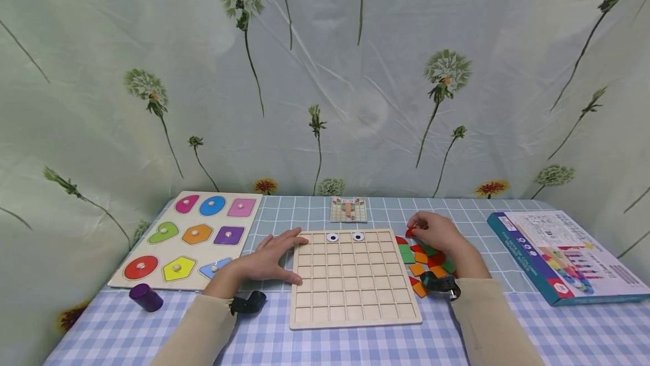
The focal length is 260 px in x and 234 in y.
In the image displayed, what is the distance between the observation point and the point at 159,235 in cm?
58.2

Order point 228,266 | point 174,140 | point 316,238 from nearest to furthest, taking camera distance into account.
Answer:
point 228,266 < point 316,238 < point 174,140

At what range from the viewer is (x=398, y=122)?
590mm

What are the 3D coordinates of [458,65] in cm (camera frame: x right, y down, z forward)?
(25.0, -24.4, 49.1)

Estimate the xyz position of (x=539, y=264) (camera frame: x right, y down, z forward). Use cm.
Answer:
(40.6, 17.2, 48.2)

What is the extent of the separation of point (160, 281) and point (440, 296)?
0.524 metres

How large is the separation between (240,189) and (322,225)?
0.284 meters

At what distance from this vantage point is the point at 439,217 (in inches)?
20.23

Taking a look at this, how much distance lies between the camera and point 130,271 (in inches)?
19.86

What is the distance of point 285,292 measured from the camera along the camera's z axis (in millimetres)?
480

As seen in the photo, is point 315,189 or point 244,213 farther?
point 315,189

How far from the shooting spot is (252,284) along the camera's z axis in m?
0.493

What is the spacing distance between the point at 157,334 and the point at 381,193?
0.581 metres

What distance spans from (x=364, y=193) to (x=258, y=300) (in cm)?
40.3

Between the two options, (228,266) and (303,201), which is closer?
(228,266)

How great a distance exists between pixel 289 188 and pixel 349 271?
0.330m

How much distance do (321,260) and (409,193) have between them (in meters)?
0.331

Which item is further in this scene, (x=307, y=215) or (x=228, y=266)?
(x=307, y=215)

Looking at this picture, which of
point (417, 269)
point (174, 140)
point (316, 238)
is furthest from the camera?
point (174, 140)

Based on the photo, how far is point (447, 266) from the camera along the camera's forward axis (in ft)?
1.682

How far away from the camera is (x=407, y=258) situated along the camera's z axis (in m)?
0.530

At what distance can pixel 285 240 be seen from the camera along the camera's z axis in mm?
534

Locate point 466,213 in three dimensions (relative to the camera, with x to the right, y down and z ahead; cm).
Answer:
(35.4, 8.5, 64.2)
